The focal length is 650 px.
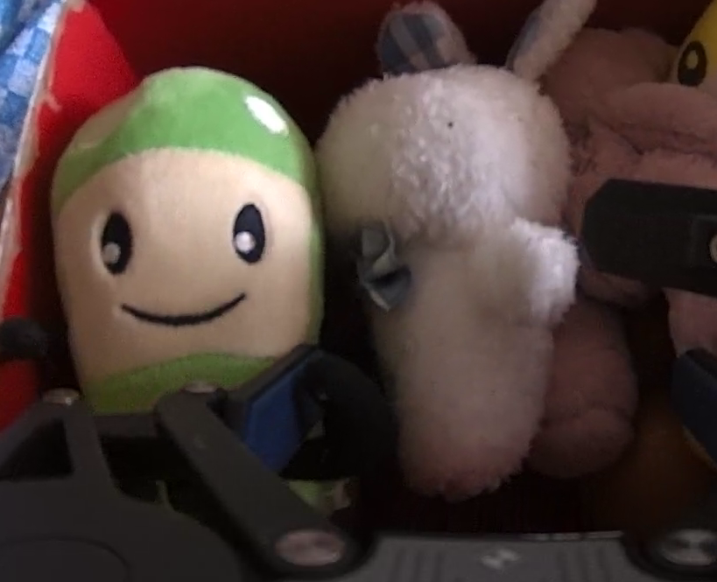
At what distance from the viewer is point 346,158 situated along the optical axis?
6.65 inches

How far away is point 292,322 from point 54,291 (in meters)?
0.07

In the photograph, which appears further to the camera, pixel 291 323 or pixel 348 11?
pixel 348 11

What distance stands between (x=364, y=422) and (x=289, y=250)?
1.68 inches

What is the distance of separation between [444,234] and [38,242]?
0.11 meters

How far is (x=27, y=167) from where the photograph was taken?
0.528ft

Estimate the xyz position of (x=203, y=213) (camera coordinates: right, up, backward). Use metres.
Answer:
(-0.035, 0.016, -0.145)

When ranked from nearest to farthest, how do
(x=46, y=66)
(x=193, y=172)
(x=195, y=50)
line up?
(x=193, y=172) → (x=46, y=66) → (x=195, y=50)

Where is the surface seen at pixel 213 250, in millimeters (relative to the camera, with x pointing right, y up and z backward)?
(-33, 8, -144)

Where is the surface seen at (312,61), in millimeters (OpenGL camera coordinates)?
(-19, 82, -228)

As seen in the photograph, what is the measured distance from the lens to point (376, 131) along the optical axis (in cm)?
16.4

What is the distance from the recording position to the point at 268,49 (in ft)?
0.73

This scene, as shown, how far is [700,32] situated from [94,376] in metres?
0.21

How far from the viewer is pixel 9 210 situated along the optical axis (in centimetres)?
15.5

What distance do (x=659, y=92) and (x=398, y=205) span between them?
94 mm

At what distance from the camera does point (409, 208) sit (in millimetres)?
159

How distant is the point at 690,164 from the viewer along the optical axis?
17.1 cm

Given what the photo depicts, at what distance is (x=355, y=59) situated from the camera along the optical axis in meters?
0.23

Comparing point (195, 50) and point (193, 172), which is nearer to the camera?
point (193, 172)

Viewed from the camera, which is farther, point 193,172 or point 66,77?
point 66,77

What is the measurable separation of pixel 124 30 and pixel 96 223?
9.7cm

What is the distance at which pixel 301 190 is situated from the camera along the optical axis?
6.35 inches

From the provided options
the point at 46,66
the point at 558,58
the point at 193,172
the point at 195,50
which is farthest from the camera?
the point at 195,50
